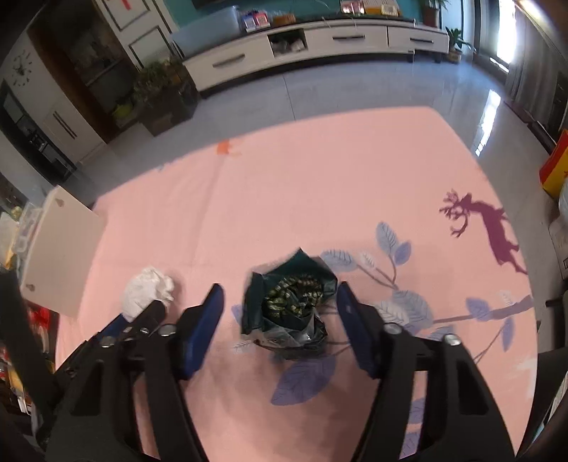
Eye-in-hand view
<question>Report the depth value at the point at column 421, row 255.</question>
<answer>15.4 centimetres</answer>
<question>Report the depth value at the point at column 129, row 246.</question>
<answer>24.6 centimetres</answer>
<question>Report the depth value at the point at column 183, row 98.</question>
<answer>115.4 centimetres</answer>
<question>Report the depth value at the point at column 400, row 305.</question>
<answer>14.2 centimetres</answer>
<question>Report the depth value at the point at column 371, row 142.</question>
<answer>22.2 centimetres</answer>
